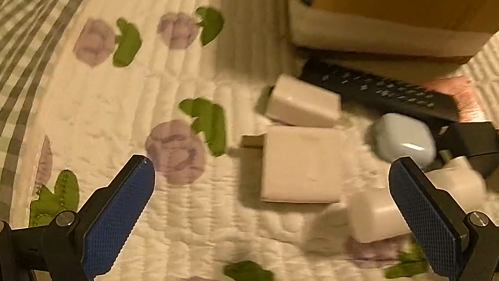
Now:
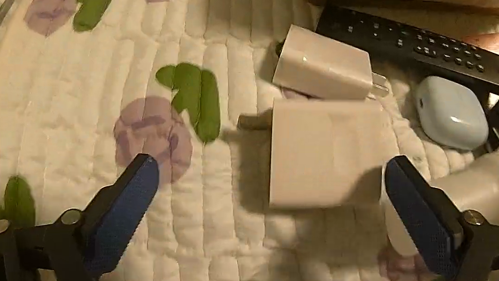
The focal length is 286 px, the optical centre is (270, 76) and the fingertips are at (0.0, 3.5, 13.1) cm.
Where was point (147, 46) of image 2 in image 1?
[170, 83]
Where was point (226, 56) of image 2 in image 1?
[230, 95]
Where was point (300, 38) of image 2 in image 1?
[287, 83]
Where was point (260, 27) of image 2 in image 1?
[257, 74]
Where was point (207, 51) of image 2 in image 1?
[216, 90]
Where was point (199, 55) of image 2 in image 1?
[211, 93]
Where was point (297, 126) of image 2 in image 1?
[283, 145]
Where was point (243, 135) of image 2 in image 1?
[243, 151]
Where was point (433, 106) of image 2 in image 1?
[388, 135]
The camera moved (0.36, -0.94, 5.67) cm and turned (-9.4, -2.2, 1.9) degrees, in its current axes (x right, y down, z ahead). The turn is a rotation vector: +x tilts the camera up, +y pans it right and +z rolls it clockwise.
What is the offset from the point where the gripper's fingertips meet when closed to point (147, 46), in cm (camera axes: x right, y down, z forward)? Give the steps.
Match in image 1: (170, 83)
Lens distortion: too large to triangulate
Depth by eye: about 16.2 cm
Right of the camera: about -7.5 cm
Down from the camera: about -1.9 cm
From the fingertips = (right, down, depth) - fingertips = (-7.5, -1.9, 16.2) - (0.0, 3.5, 13.1) = (-7.5, -5.4, 3.1) cm
Between the fingers? no
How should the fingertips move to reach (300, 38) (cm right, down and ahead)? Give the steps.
Match in image 1: (287, 83)
Lens distortion: small
Corrected for the turn = (287, 83) rotated by (9.4, 2.2, -1.9) degrees = (298, 35)
Disparity in y = 35 - 38 = -3 px, too small to triangulate
Depth by eye: about 16.0 cm
Right of the camera = (x - centre x) * depth / focal length = (300 - 270) * 16.0 / 286 = 1.7 cm
Down from the camera = (y - centre y) * depth / focal length = (38 - 76) * 16.0 / 286 = -2.1 cm
From the fingertips = (right, down, depth) - fingertips = (1.7, -2.1, 16.0) - (0.0, 3.5, 13.1) = (1.7, -5.6, 2.9) cm
Between the fingers? no
